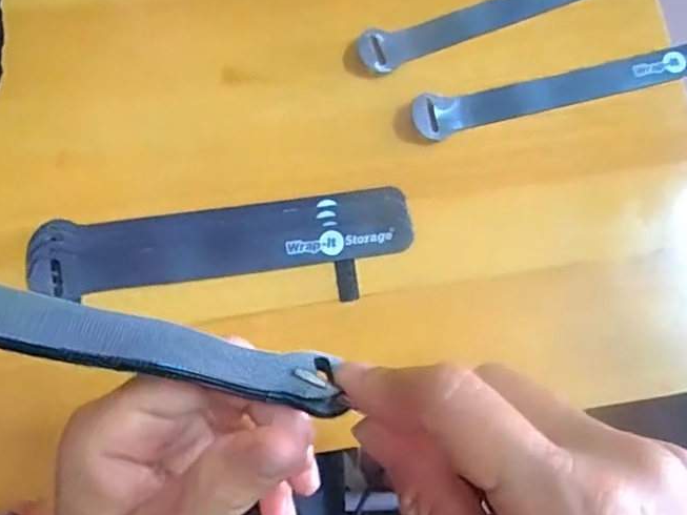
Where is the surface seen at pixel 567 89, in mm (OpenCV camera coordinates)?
(131, -98, 342)

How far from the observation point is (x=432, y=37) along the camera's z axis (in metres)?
0.349

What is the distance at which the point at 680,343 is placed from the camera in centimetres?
31.2

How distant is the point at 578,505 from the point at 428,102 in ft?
0.795

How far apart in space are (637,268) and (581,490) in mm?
225

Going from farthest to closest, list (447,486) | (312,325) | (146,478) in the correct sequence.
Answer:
(312,325), (146,478), (447,486)

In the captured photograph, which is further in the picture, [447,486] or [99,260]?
[99,260]

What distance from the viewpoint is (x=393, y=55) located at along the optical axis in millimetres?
345

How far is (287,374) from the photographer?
7.45 inches

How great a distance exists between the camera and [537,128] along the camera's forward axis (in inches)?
13.37

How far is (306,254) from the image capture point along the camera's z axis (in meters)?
0.323

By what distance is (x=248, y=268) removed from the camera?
0.326m

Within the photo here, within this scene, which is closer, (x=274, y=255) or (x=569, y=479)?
(x=569, y=479)

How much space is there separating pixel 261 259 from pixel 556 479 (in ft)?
0.711

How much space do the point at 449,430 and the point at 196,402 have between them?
0.088 m

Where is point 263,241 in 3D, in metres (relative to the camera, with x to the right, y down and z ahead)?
(-0.043, -0.009, 0.329)

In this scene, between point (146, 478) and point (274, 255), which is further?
point (274, 255)

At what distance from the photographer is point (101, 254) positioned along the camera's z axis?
0.329 meters

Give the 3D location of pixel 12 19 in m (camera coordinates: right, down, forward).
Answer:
(-0.198, -0.143, 0.360)

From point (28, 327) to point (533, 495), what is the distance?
0.137 m

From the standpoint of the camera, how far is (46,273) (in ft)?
1.070

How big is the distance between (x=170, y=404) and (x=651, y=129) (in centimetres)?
29.5

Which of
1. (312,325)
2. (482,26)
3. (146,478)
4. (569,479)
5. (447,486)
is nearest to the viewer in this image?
(569,479)
